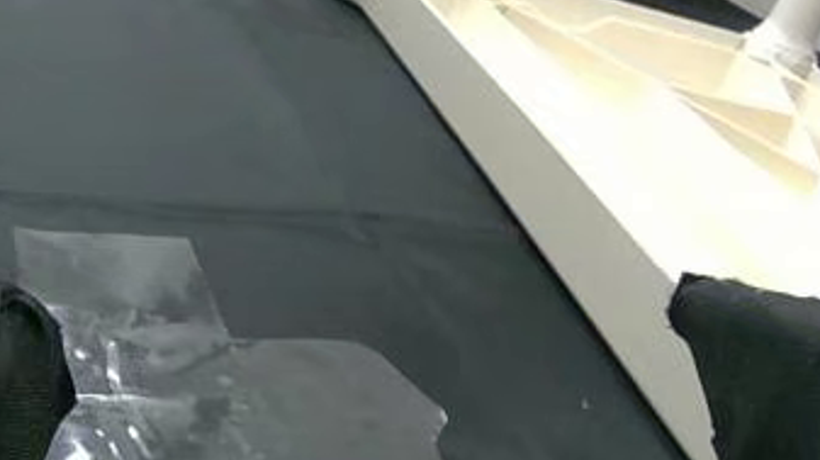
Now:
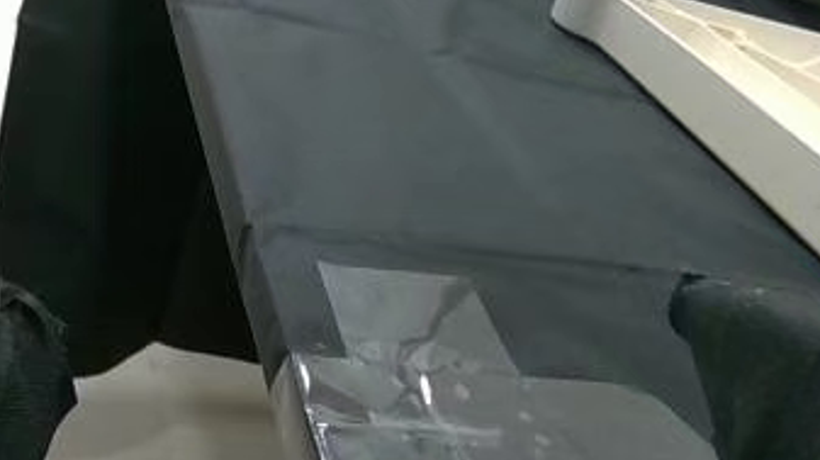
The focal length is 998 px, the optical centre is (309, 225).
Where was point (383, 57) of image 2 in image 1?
[142, 11]
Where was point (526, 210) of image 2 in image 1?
[272, 165]
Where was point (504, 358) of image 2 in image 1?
[213, 321]
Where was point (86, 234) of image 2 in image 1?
out of view
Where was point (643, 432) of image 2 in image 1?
[356, 389]
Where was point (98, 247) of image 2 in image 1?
out of view
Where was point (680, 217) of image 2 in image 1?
[441, 167]
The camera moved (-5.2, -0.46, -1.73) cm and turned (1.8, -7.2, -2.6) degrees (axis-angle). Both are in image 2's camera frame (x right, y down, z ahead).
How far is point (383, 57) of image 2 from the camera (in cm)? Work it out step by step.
Same point in image 1: (142, 11)
Lens distortion: small
Corrected for the turn = (142, 11) rotated by (-1.8, 7.2, 2.6) degrees = (278, 42)
Parallax in x = 278 - 383 = -105 px
Pixels from centre = 278 - 309 = -31 px
Depth = (focal length * move right - pixels from centre * move ahead) / parallax = (998 * (-5.2) - (-31) * (-1.73)) / (-105) = (-5189.6 - 53.63) / (-105) = -5243.23 / (-105) = 49.9 cm
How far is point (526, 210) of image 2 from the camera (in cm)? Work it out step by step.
Same point in image 1: (272, 165)
Lens distortion: small
Corrected for the turn = (272, 165) rotated by (-1.8, 7.2, 2.6) degrees = (400, 198)
Parallax in x = 400 - 526 = -126 px
Pixels from centre = 400 - 309 = 91 px
Depth = (focal length * move right - pixels from centre * move ahead) / parallax = (998 * (-5.2) - 91 * (-1.73)) / (-126) = (-5189.6 - (-157.43)) / (-126) = -5032.17 / (-126) = 39.9 cm
